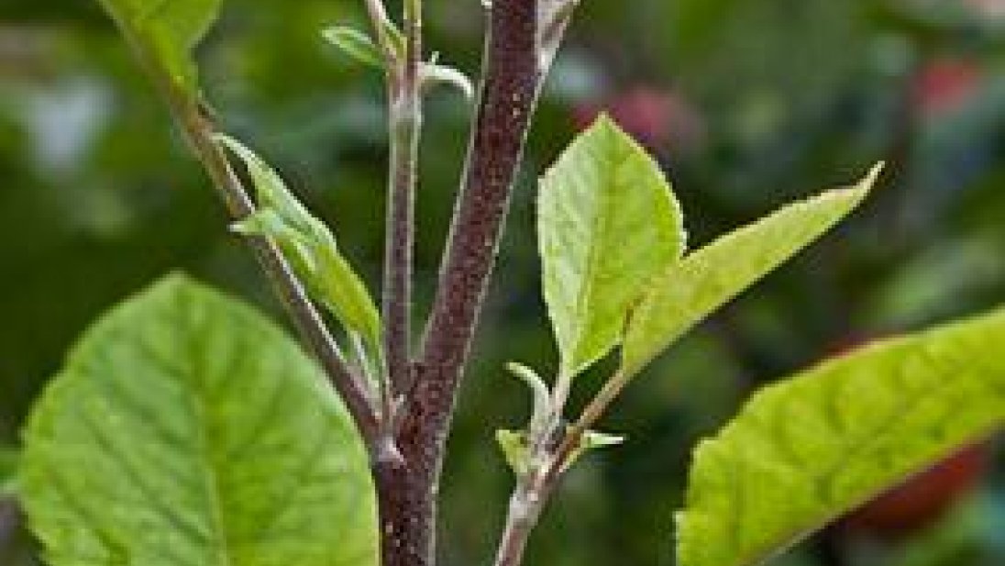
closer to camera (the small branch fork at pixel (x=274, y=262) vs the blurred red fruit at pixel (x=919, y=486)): The small branch fork.
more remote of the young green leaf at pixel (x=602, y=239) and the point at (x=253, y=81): The point at (x=253, y=81).
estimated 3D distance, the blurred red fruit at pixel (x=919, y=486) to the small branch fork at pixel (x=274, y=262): 70.7 centimeters.
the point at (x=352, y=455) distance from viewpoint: 50.3 centimeters.
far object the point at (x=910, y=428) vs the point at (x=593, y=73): The point at (x=593, y=73).
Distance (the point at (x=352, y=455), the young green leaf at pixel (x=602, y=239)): 6.2 centimeters.
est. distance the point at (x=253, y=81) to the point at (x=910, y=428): 74.5 centimeters.
